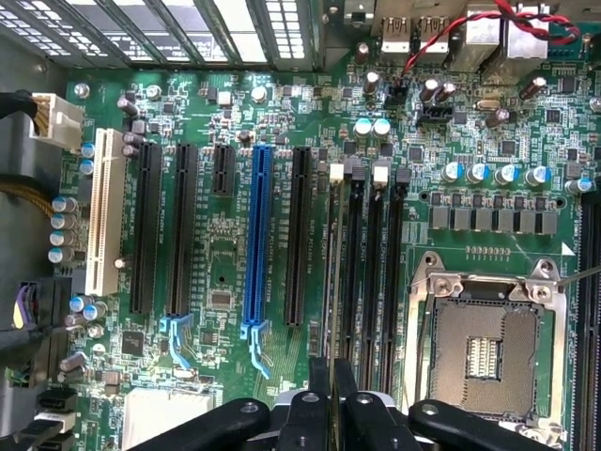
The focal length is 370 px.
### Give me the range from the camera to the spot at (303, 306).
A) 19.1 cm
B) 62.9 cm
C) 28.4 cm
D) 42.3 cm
A

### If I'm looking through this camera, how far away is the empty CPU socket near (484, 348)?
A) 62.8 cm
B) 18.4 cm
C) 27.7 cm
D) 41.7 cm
B

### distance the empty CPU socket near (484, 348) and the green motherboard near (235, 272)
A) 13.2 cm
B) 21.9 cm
A

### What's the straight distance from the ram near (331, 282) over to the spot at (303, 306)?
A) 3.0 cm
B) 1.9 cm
B

